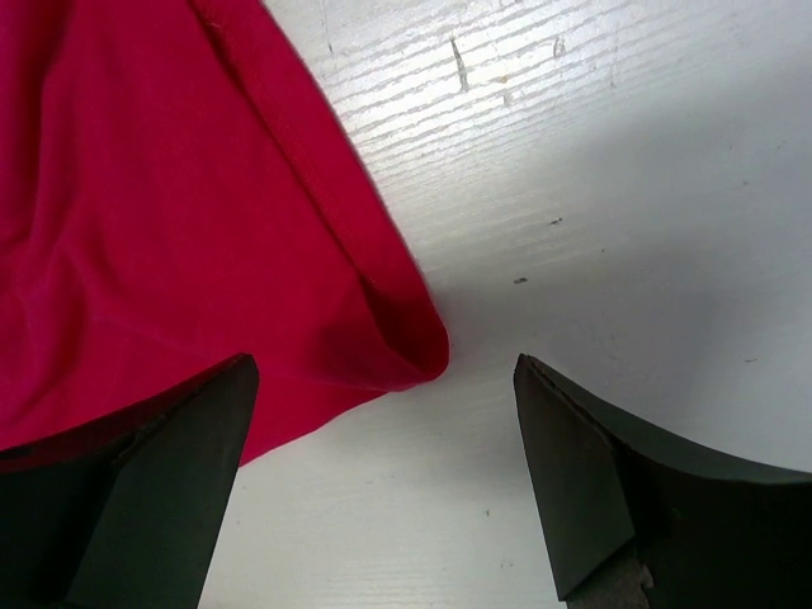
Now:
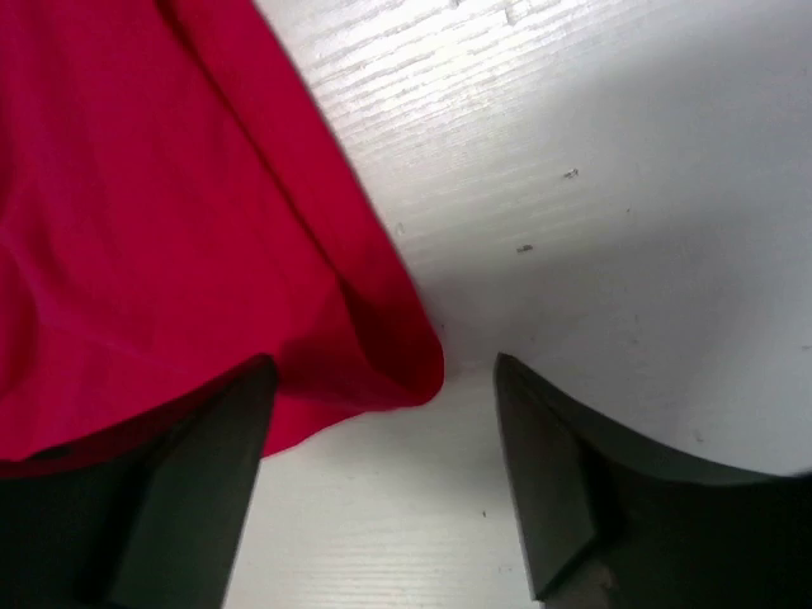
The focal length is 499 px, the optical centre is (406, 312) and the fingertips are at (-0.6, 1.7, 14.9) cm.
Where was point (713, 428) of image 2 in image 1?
[686, 427]
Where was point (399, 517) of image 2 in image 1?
[410, 511]
